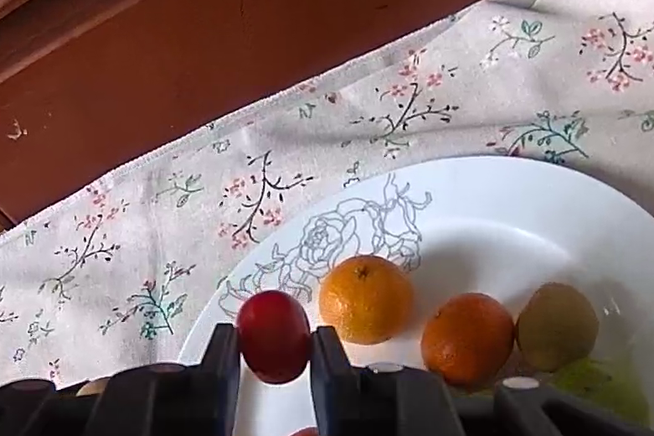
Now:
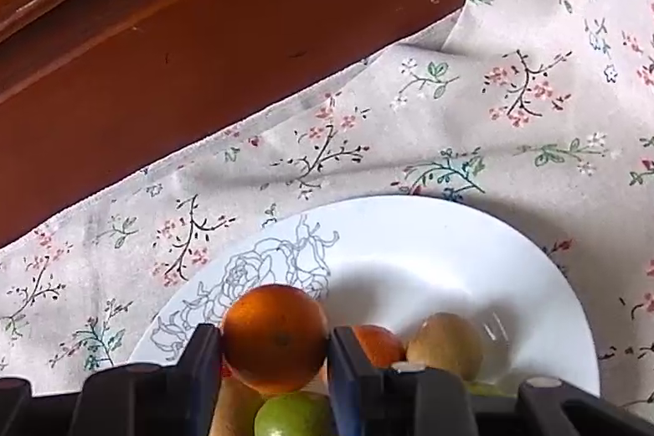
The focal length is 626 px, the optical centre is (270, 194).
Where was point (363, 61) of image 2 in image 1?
[450, 18]
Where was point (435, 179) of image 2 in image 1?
[534, 140]
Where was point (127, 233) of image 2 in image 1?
[191, 191]
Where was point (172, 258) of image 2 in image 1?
[241, 219]
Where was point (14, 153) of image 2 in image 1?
[70, 103]
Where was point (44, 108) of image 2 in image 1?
[105, 55]
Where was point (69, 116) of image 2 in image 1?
[132, 64]
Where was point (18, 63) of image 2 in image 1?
[79, 4]
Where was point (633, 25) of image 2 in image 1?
out of view
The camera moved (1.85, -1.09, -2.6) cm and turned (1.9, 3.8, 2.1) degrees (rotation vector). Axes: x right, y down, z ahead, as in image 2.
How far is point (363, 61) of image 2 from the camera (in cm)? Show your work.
Same point in image 1: (450, 18)
Lens distortion: too large to triangulate
Depth by eye ~ 35.6 cm
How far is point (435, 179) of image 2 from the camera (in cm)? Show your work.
Same point in image 1: (534, 140)
Lens distortion: too large to triangulate
Depth by eye ~ 28.1 cm
